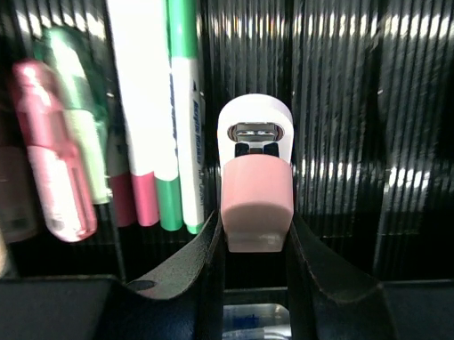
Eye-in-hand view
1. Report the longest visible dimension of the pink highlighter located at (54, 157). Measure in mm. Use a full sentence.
The object referred to as the pink highlighter located at (54, 157) is roughly 85 millimetres long.
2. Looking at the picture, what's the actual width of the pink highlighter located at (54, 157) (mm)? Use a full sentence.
Measured across, the pink highlighter located at (54, 157) comes to 21 millimetres.
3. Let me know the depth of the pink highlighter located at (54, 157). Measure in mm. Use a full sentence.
Along the camera's viewing axis, the pink highlighter located at (54, 157) is 155 millimetres out.
